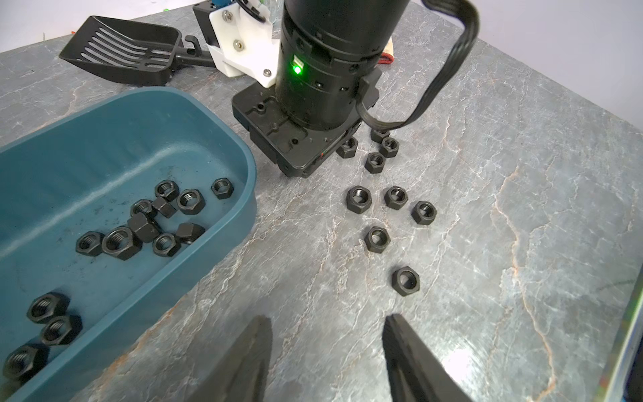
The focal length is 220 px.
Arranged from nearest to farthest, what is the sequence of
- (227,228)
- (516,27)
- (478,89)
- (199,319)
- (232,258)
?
1. (227,228)
2. (199,319)
3. (232,258)
4. (478,89)
5. (516,27)

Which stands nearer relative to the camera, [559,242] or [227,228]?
[227,228]

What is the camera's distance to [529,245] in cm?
23.3

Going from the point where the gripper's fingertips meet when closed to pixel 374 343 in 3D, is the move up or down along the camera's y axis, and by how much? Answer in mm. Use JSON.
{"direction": "down", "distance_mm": 59}

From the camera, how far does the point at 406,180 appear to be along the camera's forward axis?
26.1 centimetres

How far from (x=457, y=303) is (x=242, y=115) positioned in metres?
0.23

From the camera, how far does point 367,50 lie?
0.11 m

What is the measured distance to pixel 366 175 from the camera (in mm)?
260

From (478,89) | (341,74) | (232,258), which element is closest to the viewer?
(341,74)

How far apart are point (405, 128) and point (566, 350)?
255mm

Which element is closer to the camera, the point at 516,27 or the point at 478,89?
the point at 478,89

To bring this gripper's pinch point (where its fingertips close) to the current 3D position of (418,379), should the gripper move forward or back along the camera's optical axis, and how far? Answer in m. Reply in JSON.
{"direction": "back", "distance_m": 0.035}

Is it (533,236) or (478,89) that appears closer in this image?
(533,236)

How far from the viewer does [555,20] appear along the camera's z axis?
35.6 centimetres

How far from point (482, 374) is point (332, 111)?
0.22 meters

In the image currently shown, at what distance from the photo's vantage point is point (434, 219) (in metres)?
0.24

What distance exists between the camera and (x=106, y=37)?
30.8 cm

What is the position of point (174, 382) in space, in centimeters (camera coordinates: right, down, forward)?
(-10.7, 12.4, 16.1)

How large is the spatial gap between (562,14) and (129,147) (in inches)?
24.27

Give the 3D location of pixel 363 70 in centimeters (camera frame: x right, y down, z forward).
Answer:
(2.1, -6.3, 11.9)

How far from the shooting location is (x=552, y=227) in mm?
245

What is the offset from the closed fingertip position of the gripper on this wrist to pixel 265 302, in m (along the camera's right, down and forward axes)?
(-0.050, 0.032, 0.095)

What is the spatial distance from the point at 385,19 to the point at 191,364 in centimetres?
23.7

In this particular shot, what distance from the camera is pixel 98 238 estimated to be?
0.19 meters

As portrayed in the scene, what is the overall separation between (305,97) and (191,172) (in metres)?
0.17

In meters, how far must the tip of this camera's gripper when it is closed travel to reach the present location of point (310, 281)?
0.11

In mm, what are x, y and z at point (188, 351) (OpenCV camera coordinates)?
(-103, 109, 171)
